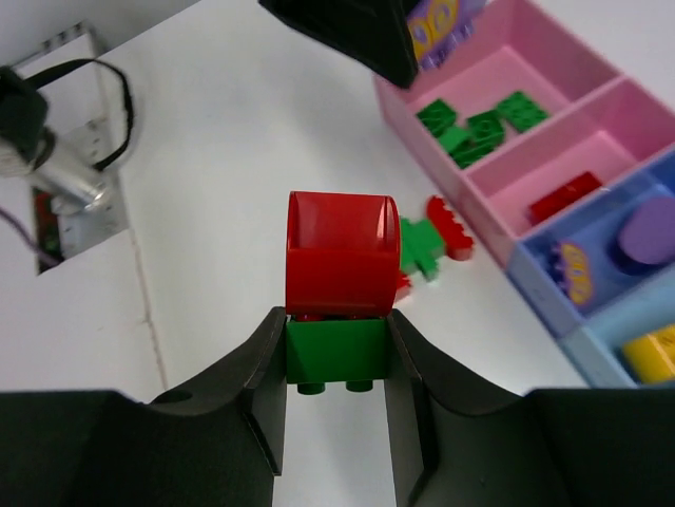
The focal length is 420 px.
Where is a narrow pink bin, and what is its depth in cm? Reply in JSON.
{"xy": [519, 50], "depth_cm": 45.0}
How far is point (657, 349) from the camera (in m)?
0.29
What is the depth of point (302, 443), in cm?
36.8
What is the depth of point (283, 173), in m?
0.48
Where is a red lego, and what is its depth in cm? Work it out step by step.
Pixel: (343, 237)
Endpoints: (340, 314), (345, 194)
Span in the image = √((345 − 340)² + (314 − 194)²) = 120 px
Physical span ≈ 3.6 cm
Distance from the camera = focal length × physical span / span in the image = 420 × 3.6 / 120 = 12.6 cm
